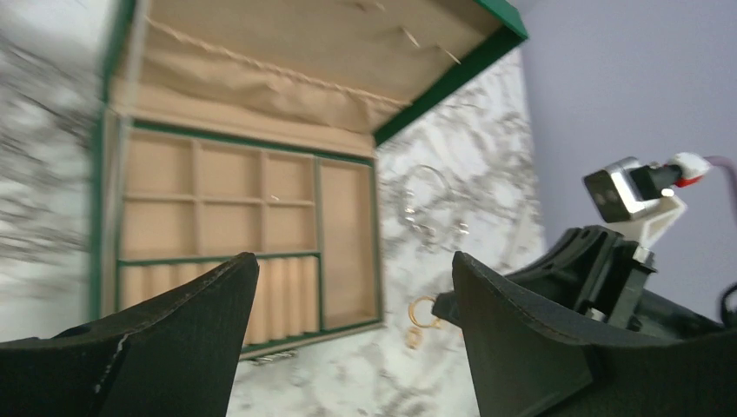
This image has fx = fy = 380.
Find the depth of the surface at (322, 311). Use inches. 12.5 inches
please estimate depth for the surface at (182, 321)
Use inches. 3.5 inches
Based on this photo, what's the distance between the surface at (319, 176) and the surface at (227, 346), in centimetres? 23.2 centimetres
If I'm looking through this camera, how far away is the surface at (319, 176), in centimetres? 33.6 centimetres
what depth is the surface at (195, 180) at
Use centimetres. 26.3 centimetres
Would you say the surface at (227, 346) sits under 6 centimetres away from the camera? no
